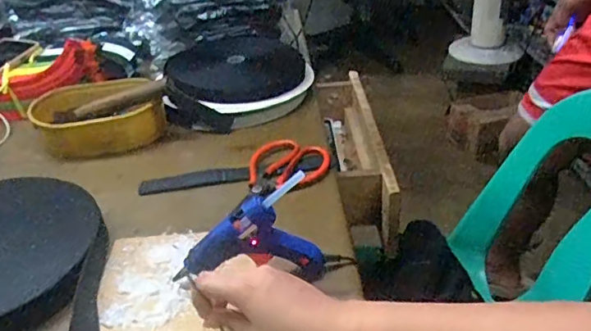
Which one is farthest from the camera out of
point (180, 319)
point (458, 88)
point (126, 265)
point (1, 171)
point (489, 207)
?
point (458, 88)

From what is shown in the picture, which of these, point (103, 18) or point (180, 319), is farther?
point (103, 18)

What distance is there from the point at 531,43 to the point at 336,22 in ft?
3.140

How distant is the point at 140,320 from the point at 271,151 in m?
0.285

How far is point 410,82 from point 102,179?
201.6 centimetres

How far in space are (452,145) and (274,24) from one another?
1.070 meters

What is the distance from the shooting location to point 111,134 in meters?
0.715

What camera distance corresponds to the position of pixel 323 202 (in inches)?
24.37

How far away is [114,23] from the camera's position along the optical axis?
3.048 ft

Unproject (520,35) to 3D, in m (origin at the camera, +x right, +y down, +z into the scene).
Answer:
(0.853, -0.492, 1.989)

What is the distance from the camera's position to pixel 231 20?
896 mm

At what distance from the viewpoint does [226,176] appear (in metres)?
0.665

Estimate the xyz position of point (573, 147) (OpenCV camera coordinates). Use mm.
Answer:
(455, -30, 860)

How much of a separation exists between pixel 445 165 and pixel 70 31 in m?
1.317

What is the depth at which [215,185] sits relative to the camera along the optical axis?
2.143 feet

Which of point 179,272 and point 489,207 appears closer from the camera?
point 179,272

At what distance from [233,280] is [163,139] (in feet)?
1.228

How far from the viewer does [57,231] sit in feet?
1.779

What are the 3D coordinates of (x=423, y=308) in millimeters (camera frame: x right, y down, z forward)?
(99, 111, 406)

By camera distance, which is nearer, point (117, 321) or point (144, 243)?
point (117, 321)

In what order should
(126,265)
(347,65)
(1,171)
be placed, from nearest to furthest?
(126,265) < (1,171) < (347,65)

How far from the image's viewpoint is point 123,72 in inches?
34.41

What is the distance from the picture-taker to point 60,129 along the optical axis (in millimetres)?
701
